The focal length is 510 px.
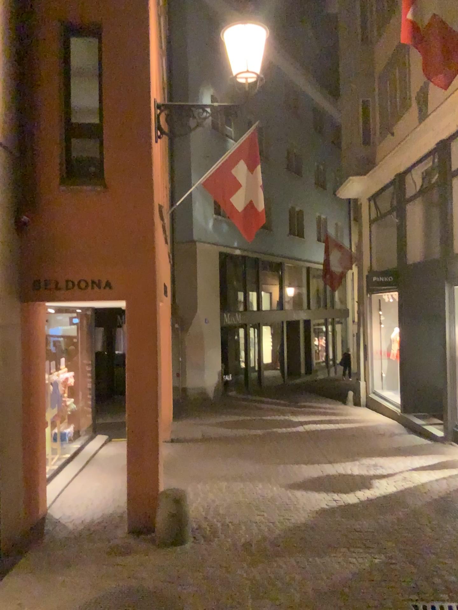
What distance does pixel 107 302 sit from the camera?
477 centimetres

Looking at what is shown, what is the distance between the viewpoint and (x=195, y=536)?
14.5ft

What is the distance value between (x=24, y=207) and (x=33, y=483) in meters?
2.45

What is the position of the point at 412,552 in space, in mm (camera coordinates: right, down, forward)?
(1488, 2053, 4105)

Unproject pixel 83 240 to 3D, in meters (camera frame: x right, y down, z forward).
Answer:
(-1.33, -0.53, 4.68)

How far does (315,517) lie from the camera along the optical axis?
483 cm

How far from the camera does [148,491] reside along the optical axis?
4516 mm

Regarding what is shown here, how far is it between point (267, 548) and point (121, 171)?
139 inches

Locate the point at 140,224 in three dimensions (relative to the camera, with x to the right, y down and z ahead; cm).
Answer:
(-81, -69, 473)

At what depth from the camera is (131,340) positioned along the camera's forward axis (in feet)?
15.2

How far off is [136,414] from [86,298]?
3.83 feet

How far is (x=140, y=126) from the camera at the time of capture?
15.6ft

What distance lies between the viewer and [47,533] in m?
4.38

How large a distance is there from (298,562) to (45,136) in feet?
13.8

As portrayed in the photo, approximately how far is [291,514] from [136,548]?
155 centimetres

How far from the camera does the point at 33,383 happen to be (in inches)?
180

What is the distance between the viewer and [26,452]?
4438mm
